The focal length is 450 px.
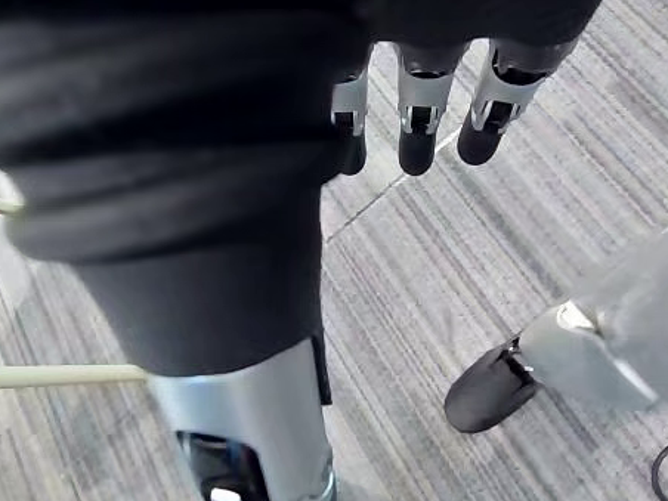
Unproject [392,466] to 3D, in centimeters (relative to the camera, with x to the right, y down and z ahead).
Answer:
(7.4, 27.5, 54.5)

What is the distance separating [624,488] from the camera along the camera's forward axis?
1.468 feet

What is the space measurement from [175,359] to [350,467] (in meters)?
0.578

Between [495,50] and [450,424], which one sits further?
[450,424]

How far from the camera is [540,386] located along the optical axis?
49.3 centimetres

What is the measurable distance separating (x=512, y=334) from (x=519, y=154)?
23.4 centimetres

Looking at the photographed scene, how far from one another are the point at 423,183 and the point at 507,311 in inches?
8.13

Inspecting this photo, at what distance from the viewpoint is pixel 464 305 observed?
55.6cm

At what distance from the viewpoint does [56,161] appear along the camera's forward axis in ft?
0.165

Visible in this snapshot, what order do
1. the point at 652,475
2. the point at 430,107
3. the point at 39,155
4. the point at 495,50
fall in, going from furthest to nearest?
the point at 652,475 → the point at 430,107 → the point at 495,50 → the point at 39,155

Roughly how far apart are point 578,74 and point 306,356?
0.655 metres

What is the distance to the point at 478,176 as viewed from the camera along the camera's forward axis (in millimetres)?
591

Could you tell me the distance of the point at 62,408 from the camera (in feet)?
2.676

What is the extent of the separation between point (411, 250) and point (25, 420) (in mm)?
807

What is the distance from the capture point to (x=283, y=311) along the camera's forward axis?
6.0 cm

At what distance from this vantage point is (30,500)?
80.5 cm

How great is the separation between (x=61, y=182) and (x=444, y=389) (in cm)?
54.9

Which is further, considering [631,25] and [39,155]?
[631,25]

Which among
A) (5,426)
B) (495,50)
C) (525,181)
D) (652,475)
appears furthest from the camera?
(5,426)

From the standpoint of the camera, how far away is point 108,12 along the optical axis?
43 millimetres

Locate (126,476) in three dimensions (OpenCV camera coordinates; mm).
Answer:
(-336, 367, 712)

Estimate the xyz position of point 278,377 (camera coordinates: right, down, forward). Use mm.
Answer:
(-8, 18, 62)

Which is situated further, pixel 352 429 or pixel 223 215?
pixel 352 429
